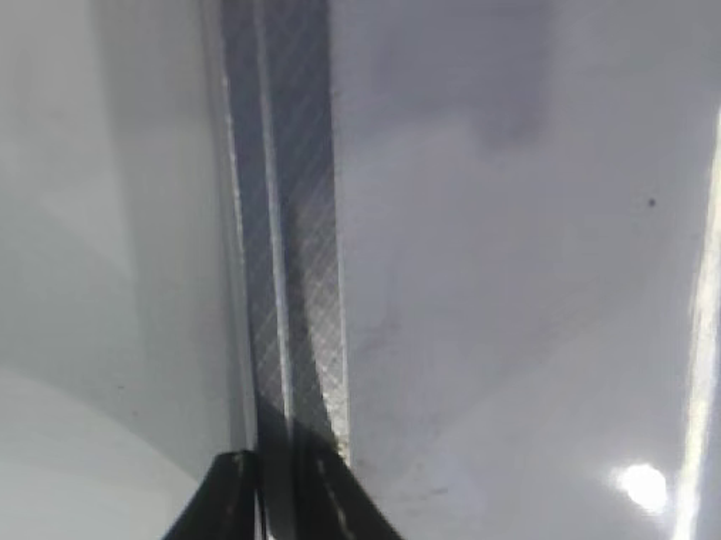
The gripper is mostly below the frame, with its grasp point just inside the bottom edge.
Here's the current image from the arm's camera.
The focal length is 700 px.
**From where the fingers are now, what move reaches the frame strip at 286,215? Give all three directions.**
0.0cm right, 5.1cm up, 1.0cm forward

